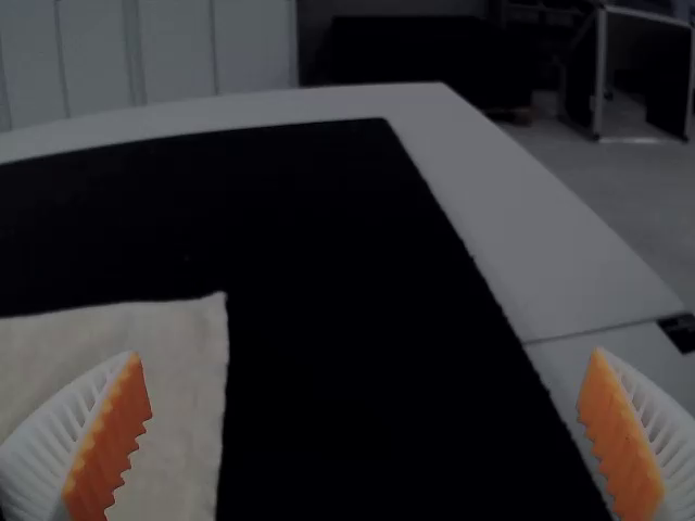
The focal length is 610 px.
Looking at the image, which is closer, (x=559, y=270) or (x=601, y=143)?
(x=559, y=270)

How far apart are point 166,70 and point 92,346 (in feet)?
10.86

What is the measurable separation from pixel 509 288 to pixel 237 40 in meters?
3.21

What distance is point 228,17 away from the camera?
10.477 feet

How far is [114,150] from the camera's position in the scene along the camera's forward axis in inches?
31.35

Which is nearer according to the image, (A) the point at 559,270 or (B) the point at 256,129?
(A) the point at 559,270

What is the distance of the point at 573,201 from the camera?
26.21 inches

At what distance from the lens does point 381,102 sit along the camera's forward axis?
1.00 meters

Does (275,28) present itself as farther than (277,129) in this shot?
Yes

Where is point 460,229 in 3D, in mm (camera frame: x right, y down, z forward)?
(107, -43, 603)

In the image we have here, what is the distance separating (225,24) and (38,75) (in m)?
1.28

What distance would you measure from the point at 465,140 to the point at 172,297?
20.25 inches

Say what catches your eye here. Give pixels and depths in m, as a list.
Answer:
- towel [179,403]: 0.366 m

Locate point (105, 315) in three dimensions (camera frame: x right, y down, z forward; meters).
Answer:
(-0.201, 0.035, 0.445)

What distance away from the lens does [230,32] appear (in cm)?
324.3

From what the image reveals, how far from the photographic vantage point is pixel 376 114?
934 mm

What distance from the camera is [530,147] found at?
9.828 ft

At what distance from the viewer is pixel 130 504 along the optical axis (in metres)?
0.29
